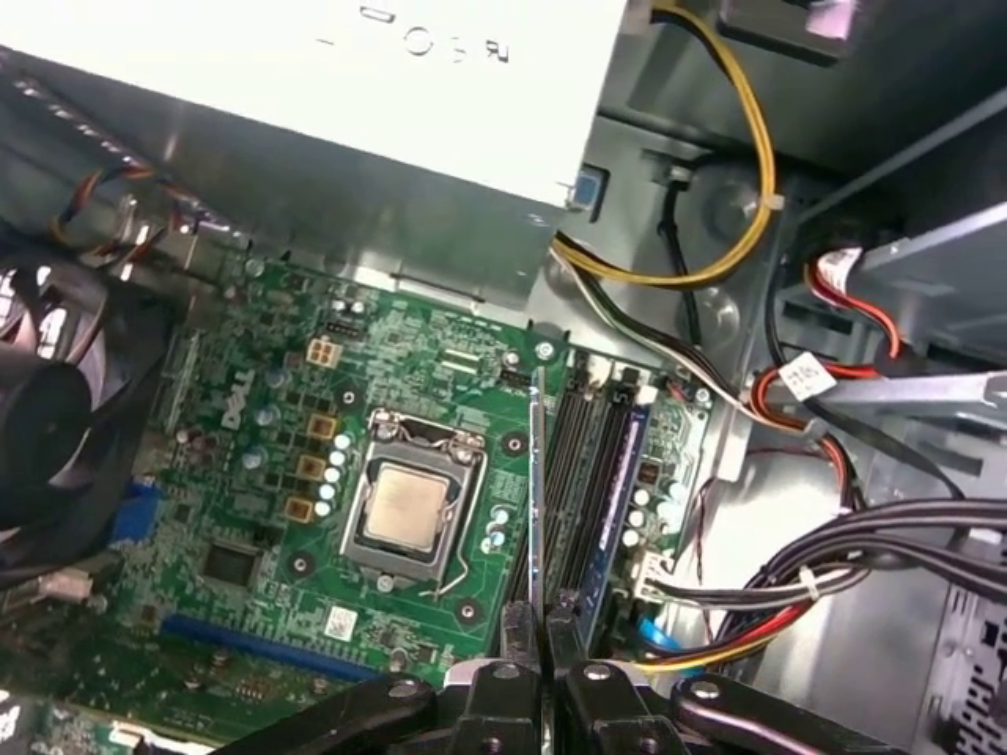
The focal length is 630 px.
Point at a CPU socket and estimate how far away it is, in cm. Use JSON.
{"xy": [425, 467], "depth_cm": 26.7}
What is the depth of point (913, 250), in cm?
19.7
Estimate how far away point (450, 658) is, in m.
0.269
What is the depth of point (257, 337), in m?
0.272
